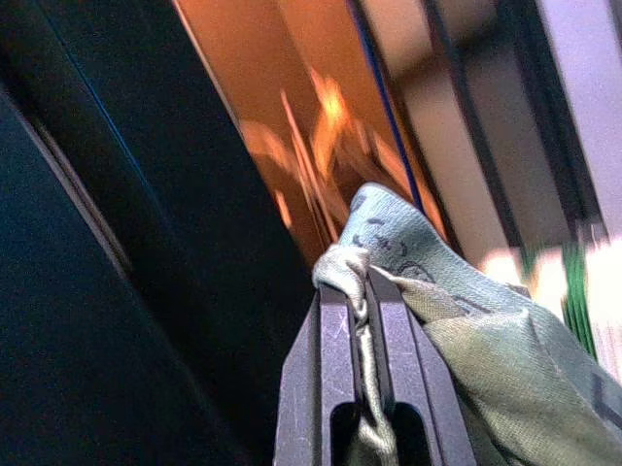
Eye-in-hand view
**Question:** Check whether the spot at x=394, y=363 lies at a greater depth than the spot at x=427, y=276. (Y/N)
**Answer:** N.

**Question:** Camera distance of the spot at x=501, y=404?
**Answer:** 8.7 cm.

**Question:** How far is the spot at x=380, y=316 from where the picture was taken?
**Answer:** 8.4 cm.

